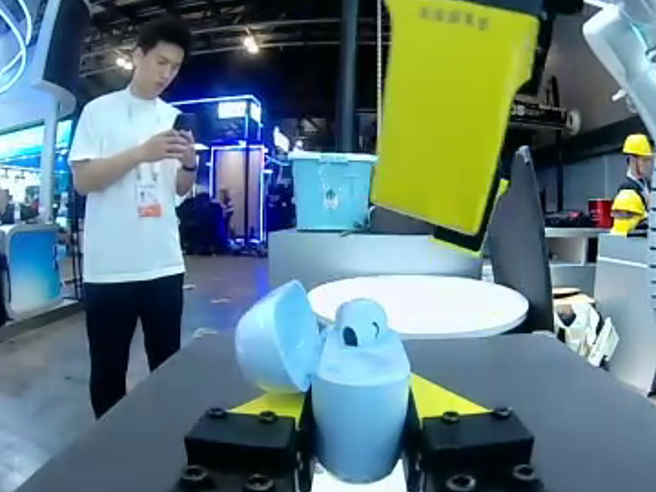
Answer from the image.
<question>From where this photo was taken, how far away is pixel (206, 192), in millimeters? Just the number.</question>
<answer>5602</answer>
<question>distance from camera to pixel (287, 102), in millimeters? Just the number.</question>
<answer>5547</answer>
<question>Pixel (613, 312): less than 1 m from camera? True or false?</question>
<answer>False.</answer>
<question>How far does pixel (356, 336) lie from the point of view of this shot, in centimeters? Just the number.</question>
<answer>10.9</answer>
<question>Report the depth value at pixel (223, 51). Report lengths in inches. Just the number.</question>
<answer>212.4</answer>
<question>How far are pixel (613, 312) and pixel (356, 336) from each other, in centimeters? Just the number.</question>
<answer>235.5</answer>
